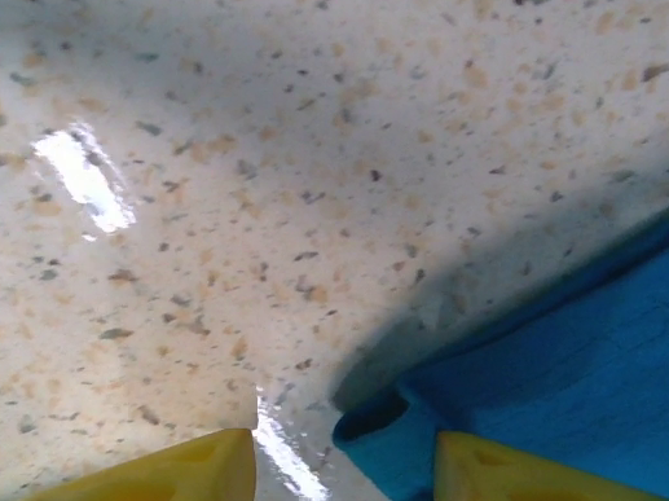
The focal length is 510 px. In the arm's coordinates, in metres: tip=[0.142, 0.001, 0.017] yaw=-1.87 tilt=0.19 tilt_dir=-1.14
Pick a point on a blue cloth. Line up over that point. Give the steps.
Blue cloth: pixel (615, 377)
Going straight down, the gripper lands at: (337, 436)
Offset right in the image ≈ 0.057 m
Offset up in the image ≈ 0.009 m
Image right, in the arm's axes = (cos(yaw), sin(yaw)) = (cos(-1.87), sin(-1.87)) = (-0.295, -0.956)
Image up, in the arm's axes = (-sin(yaw), cos(yaw)) = (0.956, -0.295)
Move = offset right * image right + offset up * image up = 0.057 * (-0.295, -0.956) + 0.009 * (0.956, -0.295) = (-0.008, -0.057) m
New position = tip + move = (0.142, 0.001) + (-0.008, -0.057) = (0.134, -0.056) m
Distance to move = sqrt((-0.008)^2 + (-0.057)^2) = 0.058 m
Lined up already (within 0.02 m)? 0.058 >= 0.02, so no
